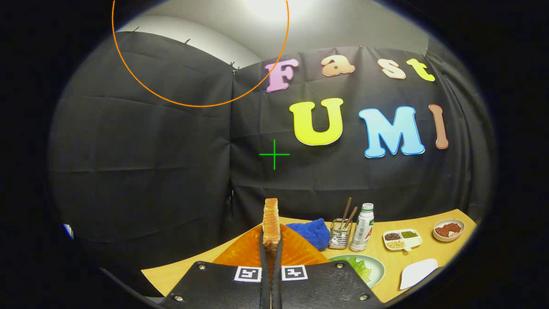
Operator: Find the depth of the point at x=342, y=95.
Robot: around 0.765 m
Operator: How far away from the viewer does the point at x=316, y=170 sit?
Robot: around 0.793 m
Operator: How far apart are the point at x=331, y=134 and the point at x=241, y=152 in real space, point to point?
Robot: around 0.601 m
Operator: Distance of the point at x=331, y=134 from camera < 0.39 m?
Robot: nope
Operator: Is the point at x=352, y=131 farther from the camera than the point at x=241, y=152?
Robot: nope
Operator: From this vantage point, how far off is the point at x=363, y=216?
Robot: around 0.369 m
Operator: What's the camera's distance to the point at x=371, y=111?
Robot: around 0.674 m
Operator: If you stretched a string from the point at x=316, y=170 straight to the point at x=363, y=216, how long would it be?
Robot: around 0.441 m
